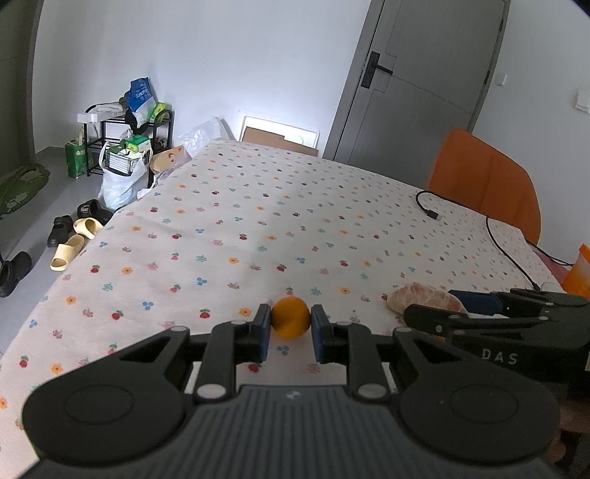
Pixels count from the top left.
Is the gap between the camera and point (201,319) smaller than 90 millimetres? No
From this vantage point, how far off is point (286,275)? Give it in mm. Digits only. 212
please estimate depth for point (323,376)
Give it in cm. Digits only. 14.9
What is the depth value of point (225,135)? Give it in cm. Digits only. 145.0
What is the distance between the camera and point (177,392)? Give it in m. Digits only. 0.055
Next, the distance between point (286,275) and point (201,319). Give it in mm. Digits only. 77
